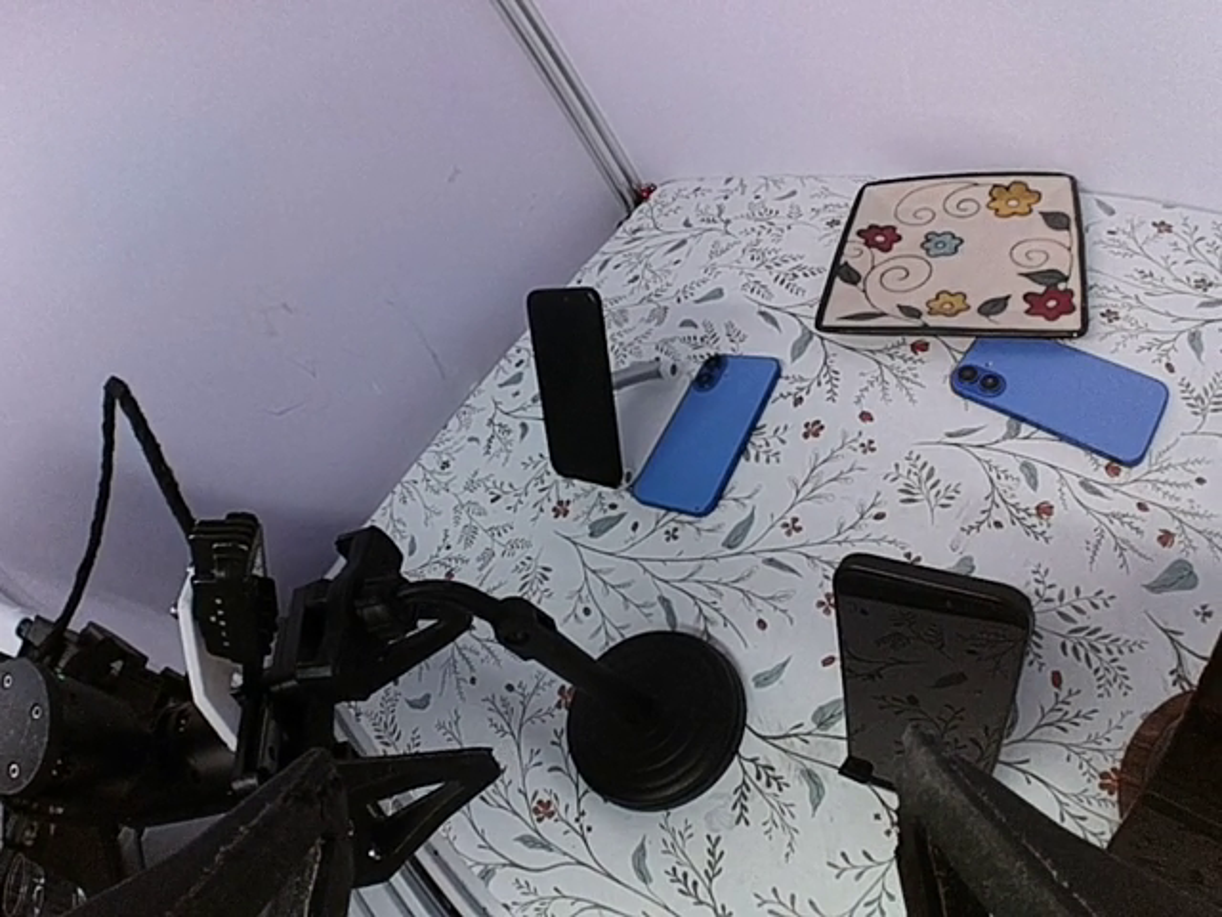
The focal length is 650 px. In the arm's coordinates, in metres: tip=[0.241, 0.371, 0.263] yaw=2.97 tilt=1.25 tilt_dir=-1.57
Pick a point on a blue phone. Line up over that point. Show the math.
Blue phone: pixel (1083, 400)
Going straight down, the gripper lands at: (868, 878)
Error right in the picture ≈ 0.207 m
Error up in the picture ≈ 0.228 m
Picture right, in the arm's axes = (cos(yaw), sin(yaw)) = (cos(2.97), sin(2.97)) = (-0.985, 0.171)
Picture up, in the arm's axes = (-sin(yaw), cos(yaw)) = (-0.171, -0.985)
Move = error right × picture right + error up × picture up = 0.207 × (-0.985, 0.171) + 0.228 × (-0.171, -0.985) = (-0.243, -0.189) m
New position = tip + move = (0.241, 0.371) + (-0.243, -0.189) = (-0.002, 0.182) m
Length of the move = √((-0.243)² + (-0.189)²) = 0.308 m
Lined up already (within 0.02 m)? 0.308 ≥ 0.02, so no
